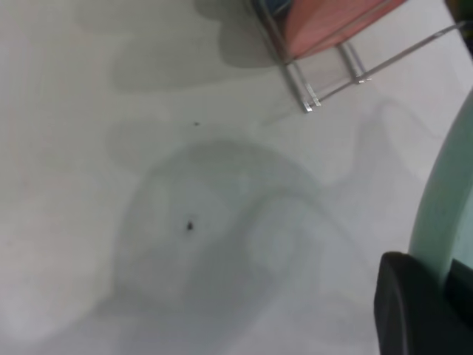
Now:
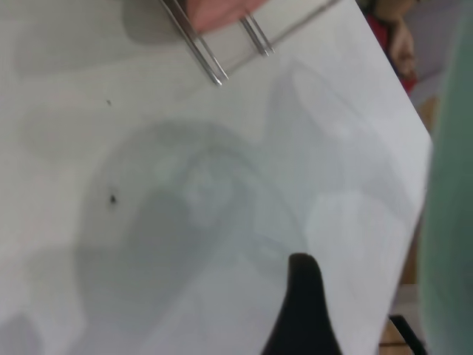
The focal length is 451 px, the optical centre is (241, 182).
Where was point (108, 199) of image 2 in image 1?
[185, 226]
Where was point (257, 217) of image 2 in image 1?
[336, 258]
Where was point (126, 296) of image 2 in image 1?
[191, 330]
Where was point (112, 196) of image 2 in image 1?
[189, 223]
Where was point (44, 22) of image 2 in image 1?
[143, 41]
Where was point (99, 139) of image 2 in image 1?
[182, 162]
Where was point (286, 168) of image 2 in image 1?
[372, 207]
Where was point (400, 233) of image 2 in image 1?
out of view
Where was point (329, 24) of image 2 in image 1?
[431, 55]
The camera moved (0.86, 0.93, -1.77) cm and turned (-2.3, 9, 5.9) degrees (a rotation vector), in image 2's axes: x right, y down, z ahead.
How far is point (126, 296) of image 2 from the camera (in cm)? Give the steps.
In image 1: (191, 330)
Lens distortion: small
Corrected for the turn = (191, 330) rotated by (2.3, -9, -5.9) degrees = (134, 322)
Disparity in y = 322 - 296 = 26 px
Pixels from centre = 322 - 182 = 140 px
Depth = (focal length × move down - pixels from centre × move ahead) / disparity = (451 × 0.93 - 140 × (-1.77)) / 26 = (419.43 - (-247.8)) / 26 = 667.23 / 26 = 25.7 cm
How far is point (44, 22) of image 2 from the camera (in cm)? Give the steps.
In image 1: (143, 41)
Lens distortion: small
Corrected for the turn = (143, 41) rotated by (2.3, -9, -5.9) degrees = (47, 28)
Disparity in y = 28 - 22 = 6 px, too small to triangulate
Depth ≈ 27.1 cm
